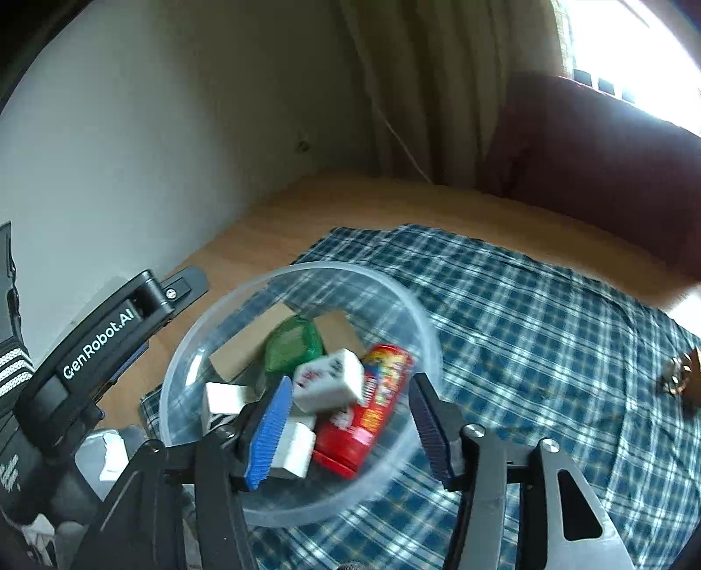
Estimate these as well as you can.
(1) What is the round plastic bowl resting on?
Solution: A checked cloth
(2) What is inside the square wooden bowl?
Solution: The bowl isn't square or wooden; it is a round, clear plastic one holding a red cylinder and several small blocks.
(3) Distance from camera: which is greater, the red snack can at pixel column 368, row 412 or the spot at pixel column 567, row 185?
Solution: The spot at pixel column 567, row 185
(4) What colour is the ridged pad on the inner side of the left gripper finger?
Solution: Blue
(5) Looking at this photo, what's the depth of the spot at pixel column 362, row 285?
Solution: About 21.6 centimeters
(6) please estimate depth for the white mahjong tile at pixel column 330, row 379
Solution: About 13.6 centimeters
